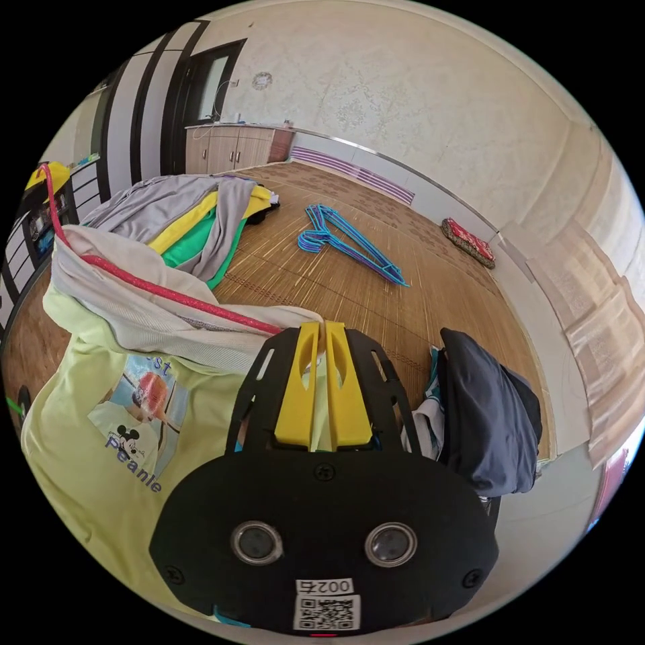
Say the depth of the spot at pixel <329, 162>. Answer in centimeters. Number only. 158.6
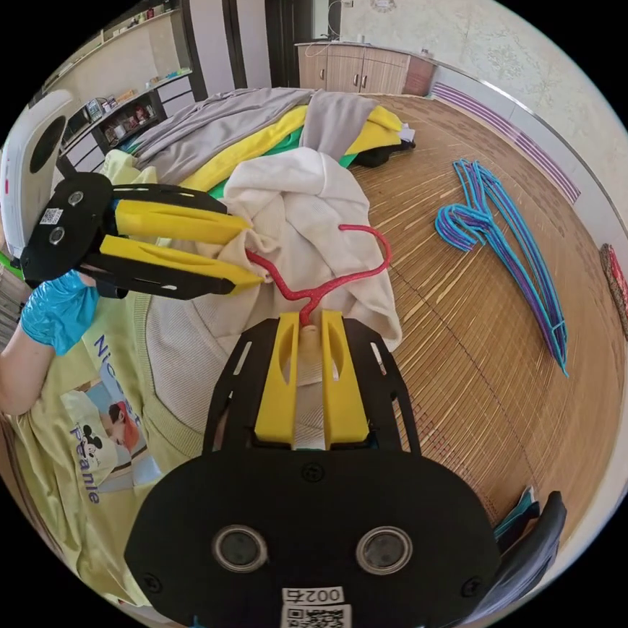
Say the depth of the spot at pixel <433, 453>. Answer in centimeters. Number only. 17.0
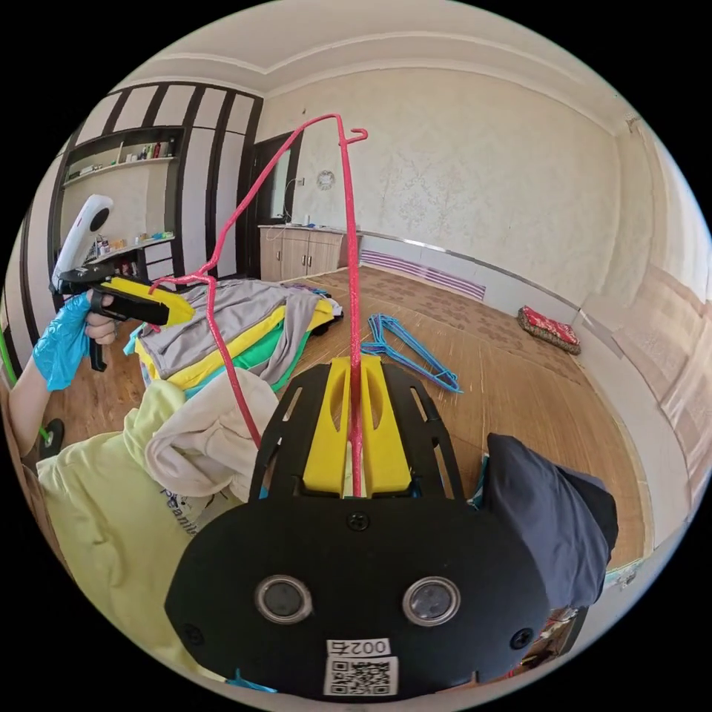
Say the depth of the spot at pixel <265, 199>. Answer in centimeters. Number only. 256.4
